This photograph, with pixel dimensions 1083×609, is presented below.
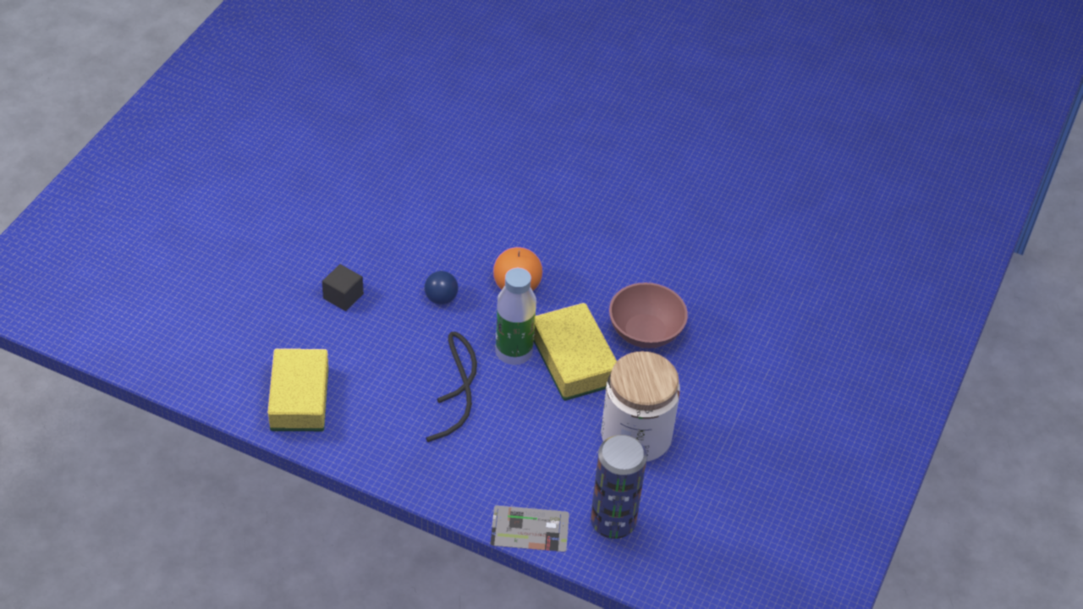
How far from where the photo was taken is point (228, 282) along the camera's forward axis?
7.116 feet

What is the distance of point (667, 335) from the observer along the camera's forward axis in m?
2.14

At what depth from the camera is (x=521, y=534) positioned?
194.3 centimetres

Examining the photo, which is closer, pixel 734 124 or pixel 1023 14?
pixel 734 124

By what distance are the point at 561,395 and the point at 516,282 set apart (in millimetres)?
157

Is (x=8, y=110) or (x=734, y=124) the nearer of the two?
(x=734, y=124)

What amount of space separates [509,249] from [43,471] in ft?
3.26

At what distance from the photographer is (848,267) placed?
2236mm

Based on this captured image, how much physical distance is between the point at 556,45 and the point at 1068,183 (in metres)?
1.25

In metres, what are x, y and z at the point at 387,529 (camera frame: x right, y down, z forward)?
(-0.240, 0.350, 2.680)

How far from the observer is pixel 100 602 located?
101.21 inches

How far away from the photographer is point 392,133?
2360 millimetres

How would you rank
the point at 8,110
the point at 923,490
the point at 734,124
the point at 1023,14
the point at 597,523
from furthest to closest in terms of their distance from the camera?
1. the point at 8,110
2. the point at 923,490
3. the point at 1023,14
4. the point at 734,124
5. the point at 597,523

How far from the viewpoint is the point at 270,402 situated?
2004 millimetres

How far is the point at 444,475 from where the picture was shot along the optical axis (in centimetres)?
199.2

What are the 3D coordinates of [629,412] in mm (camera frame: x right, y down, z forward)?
(99, 122, 1945)

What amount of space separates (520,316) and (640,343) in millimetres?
160
